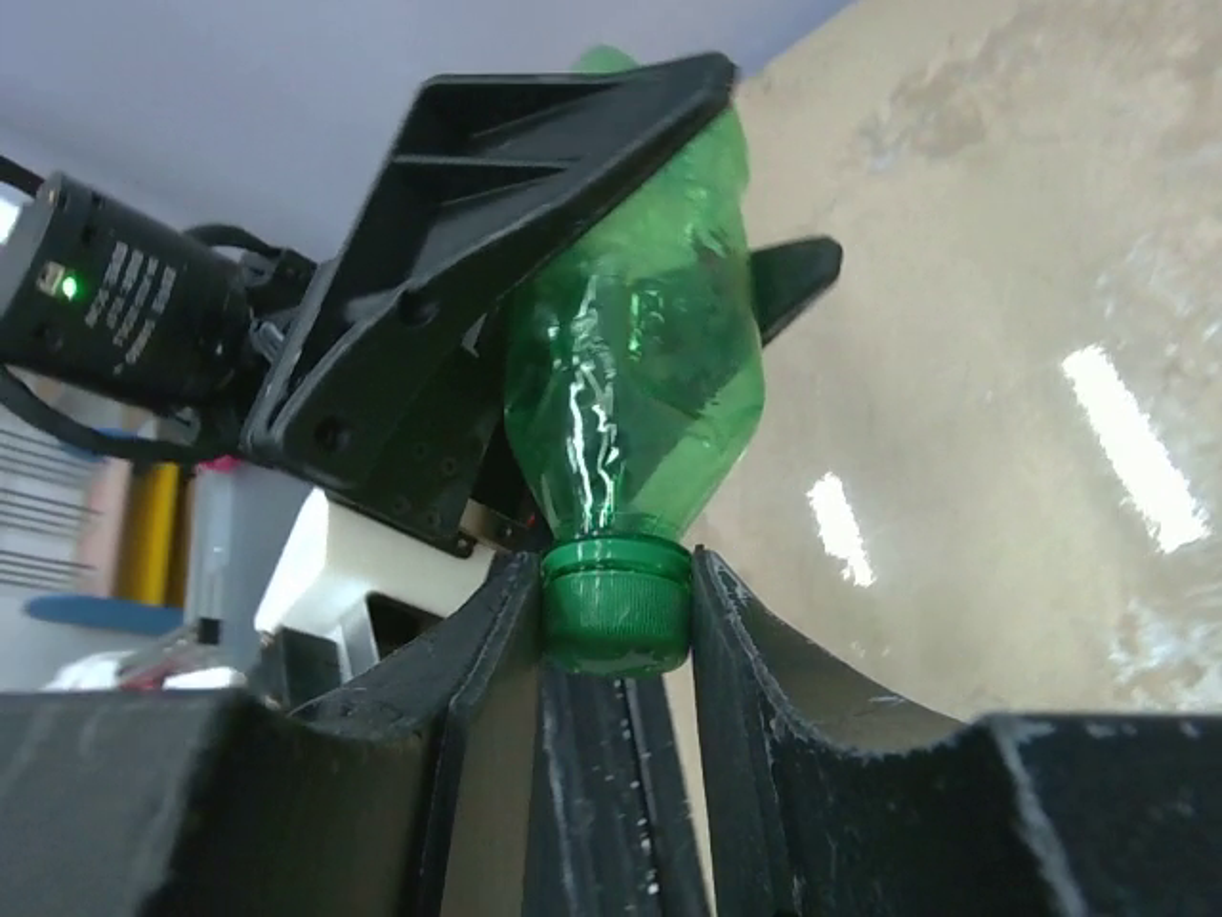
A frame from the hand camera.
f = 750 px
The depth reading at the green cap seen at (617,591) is 5.3 in.
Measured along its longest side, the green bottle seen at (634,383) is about 3.9 in.
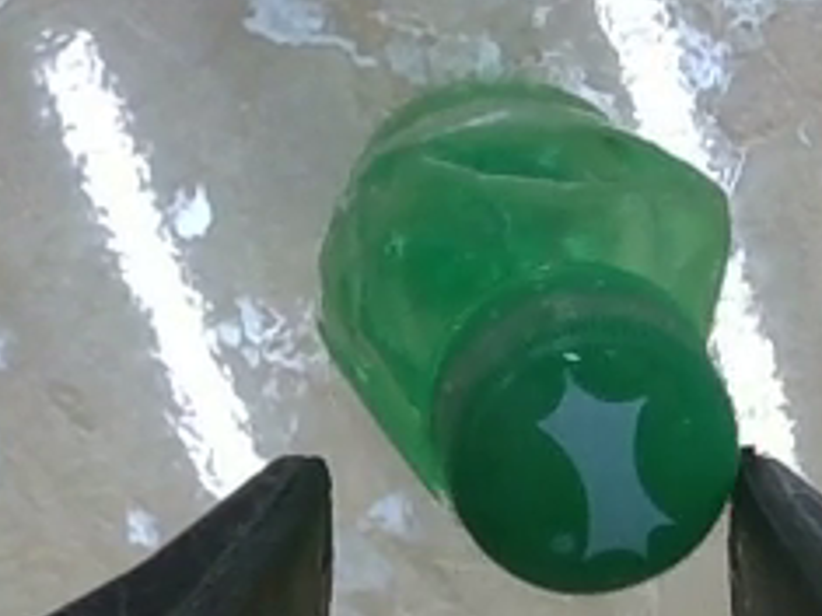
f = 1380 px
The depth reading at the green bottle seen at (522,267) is 6.1 in.
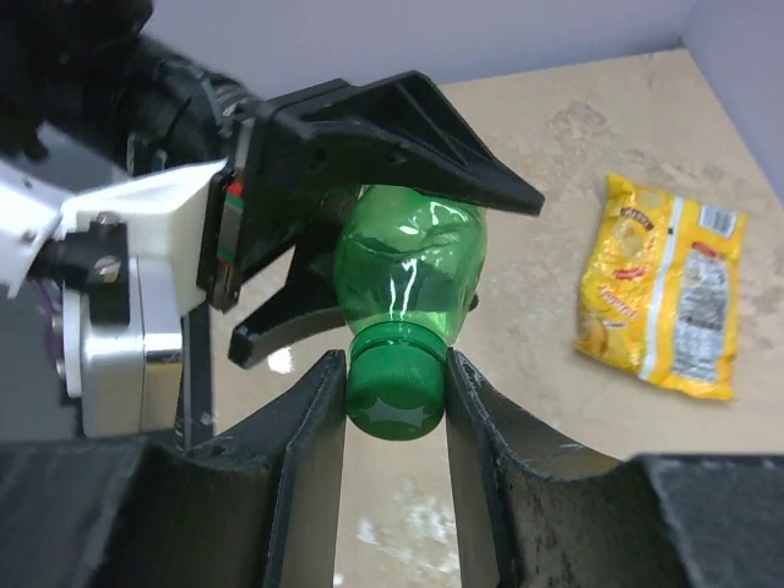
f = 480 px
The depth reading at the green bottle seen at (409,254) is 6.4 in.
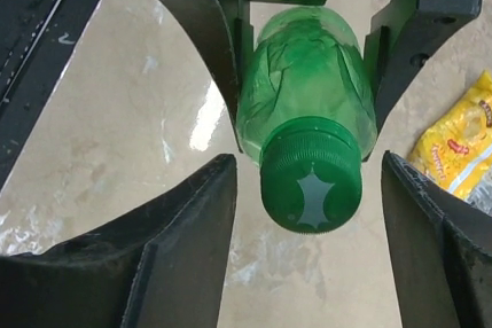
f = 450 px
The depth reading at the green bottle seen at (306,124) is 5.5 in.
